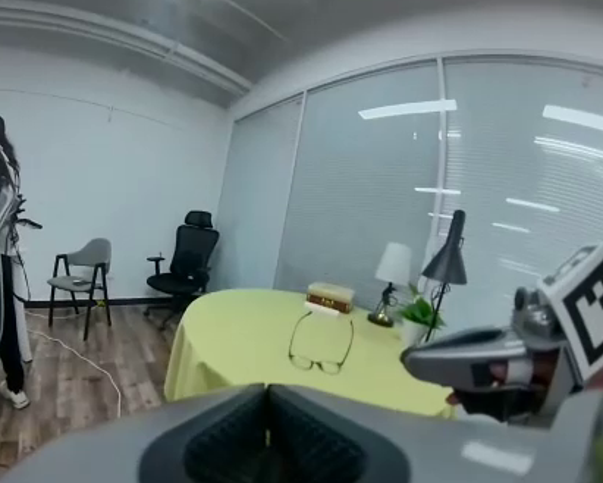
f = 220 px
Q1. Compute the depth of the surface at (x=170, y=329) in camera coordinates.
A1. 1.80 m.

Q2. I need to know if the surface at (x=90, y=115) is closer than 0.7 m to the camera.
A2. No.

Q3. How far is the surface at (x=191, y=232) from me, looking through this camera?
A3. 2.31 m.

Q4. Quick check: how far is the surface at (x=106, y=149) from the surface at (x=360, y=212)?
A4. 2.49 m.

Q5. How far away from the viewer does the surface at (x=360, y=212) sit?
A5. 1.49 m.

